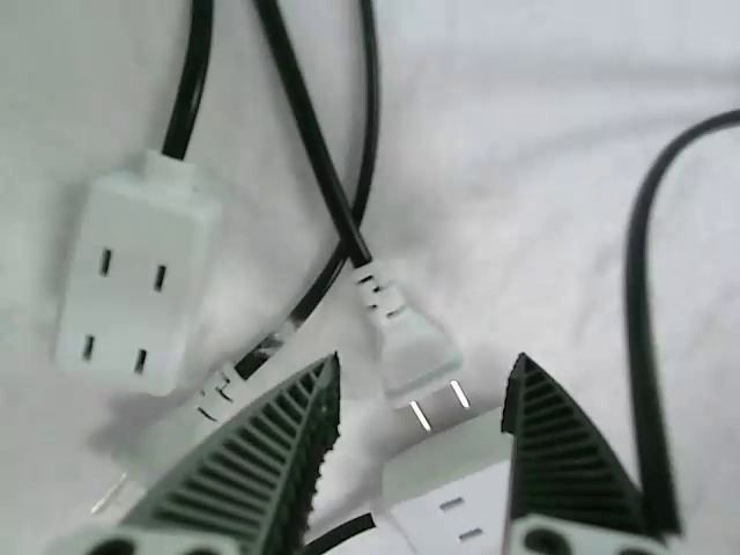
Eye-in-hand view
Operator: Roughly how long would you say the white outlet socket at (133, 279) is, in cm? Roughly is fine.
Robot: 6 cm
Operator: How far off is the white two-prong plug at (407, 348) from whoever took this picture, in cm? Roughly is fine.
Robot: 15 cm
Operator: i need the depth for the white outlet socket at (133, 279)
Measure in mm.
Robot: 126 mm
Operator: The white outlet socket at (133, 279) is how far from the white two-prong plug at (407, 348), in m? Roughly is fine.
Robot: 0.07 m
